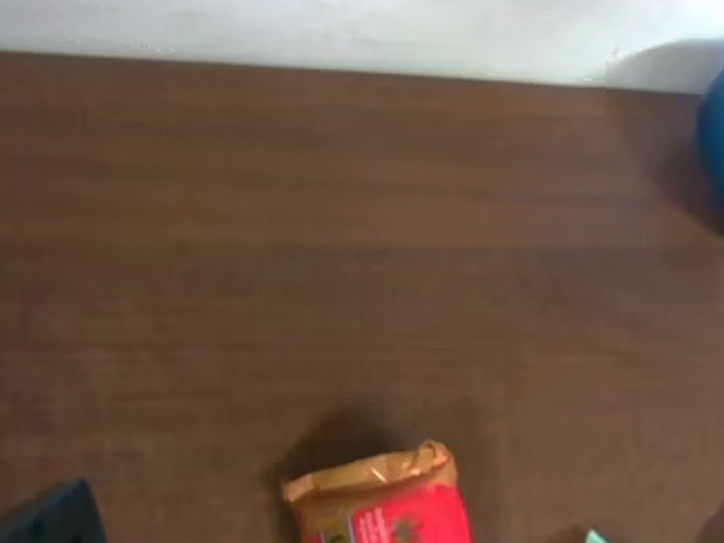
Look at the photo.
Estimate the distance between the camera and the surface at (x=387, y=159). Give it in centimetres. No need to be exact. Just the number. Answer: 51
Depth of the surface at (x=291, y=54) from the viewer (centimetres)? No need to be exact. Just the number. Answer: 54
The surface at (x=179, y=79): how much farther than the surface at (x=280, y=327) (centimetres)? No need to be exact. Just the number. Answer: 9
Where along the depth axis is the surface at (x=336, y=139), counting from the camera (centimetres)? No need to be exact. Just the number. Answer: 52
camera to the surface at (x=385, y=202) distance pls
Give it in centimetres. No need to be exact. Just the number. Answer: 50
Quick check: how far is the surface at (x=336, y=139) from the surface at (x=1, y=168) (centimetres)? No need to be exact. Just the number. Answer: 21
